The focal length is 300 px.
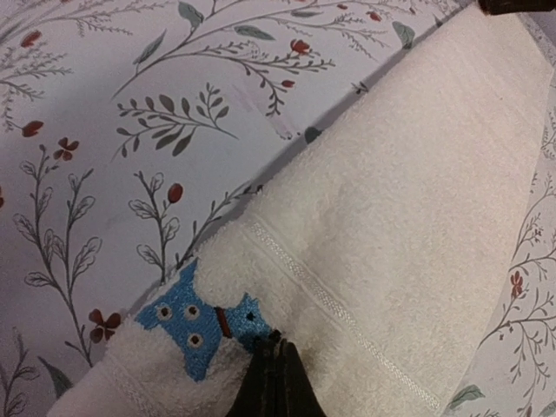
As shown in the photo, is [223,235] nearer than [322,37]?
Yes

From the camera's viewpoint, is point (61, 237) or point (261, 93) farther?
point (261, 93)

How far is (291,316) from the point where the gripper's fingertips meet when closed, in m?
0.01

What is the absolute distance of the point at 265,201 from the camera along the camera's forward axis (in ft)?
0.35

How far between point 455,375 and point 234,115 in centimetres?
15.5

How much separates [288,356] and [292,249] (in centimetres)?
3.6

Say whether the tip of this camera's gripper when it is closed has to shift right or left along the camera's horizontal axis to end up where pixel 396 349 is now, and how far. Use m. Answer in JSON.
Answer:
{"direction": "right", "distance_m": 0.047}

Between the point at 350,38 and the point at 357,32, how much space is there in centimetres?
1.1

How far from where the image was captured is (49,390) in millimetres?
75

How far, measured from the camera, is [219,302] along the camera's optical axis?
0.09 m

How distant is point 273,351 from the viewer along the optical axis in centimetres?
8.4

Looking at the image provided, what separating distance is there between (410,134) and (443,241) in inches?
2.09

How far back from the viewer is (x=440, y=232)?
12.0 centimetres

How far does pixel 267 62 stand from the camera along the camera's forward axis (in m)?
0.14

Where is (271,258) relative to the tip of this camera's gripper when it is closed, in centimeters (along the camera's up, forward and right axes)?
(3.4, 0.5, -0.2)

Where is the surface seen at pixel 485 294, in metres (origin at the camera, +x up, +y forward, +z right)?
(-0.045, 0.118, 0.105)

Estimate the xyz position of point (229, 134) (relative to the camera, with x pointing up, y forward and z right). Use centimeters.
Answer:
(3.0, 12.2, -1.9)

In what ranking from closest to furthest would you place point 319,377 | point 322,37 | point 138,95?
point 319,377 < point 138,95 < point 322,37

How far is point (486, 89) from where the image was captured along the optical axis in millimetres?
167

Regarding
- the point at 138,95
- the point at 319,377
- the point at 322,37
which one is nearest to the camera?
the point at 319,377

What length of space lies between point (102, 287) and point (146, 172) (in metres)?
0.05

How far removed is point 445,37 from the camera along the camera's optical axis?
0.17 m

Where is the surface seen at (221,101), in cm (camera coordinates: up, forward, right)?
(4.6, 12.6, -2.4)

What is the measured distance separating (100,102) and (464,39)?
10.15 inches

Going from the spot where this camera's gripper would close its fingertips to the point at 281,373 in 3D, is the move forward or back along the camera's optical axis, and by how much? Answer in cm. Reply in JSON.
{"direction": "back", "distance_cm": 1.9}

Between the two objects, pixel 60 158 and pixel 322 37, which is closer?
pixel 60 158

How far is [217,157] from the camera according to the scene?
117mm
